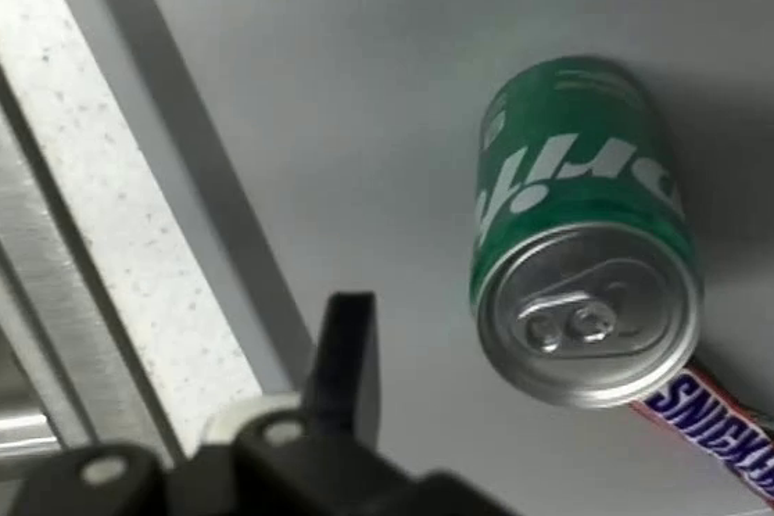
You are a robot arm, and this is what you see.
What width must the gripper clear to close on the green can? I need it in cm. Number only. Answer: 5
depth from camera for the green can
I need it in cm. Number only. Answer: 23
